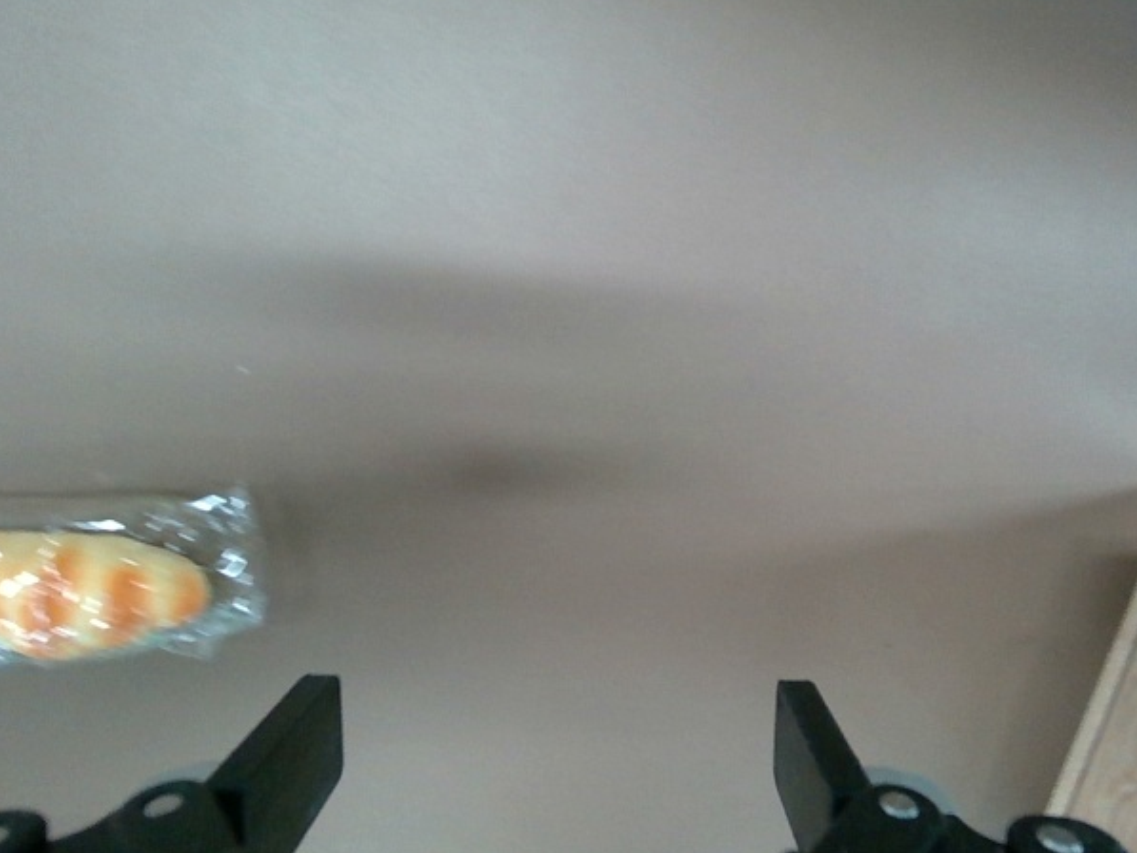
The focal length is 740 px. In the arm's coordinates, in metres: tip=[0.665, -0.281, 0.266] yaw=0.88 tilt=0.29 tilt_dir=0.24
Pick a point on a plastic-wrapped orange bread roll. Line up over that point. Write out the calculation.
Plastic-wrapped orange bread roll: pixel (107, 593)
Going straight down, the gripper lands at: (469, 354)
Offset right in the image ≈ -0.191 m
Offset up in the image ≈ -0.103 m
Image right, in the arm's axes = (cos(yaw), sin(yaw)) = (cos(0.88), sin(0.88)) = (0.637, 0.771)
Image up, in the arm's axes = (-sin(yaw), cos(yaw)) = (-0.771, 0.637)
Move = offset right × image right + offset up × image up = -0.191 × (0.637, 0.771) + (-0.103) × (-0.771, 0.637) = (-0.042, -0.213) m
Target = tip + move = (0.665, -0.281) + (-0.042, -0.213) = (0.623, -0.494) m
Distance to move = √((-0.042)² + (-0.213)²) = 0.217 m
Lined up before moving (within 0.02 m)? 0.217 ≥ 0.02, so no
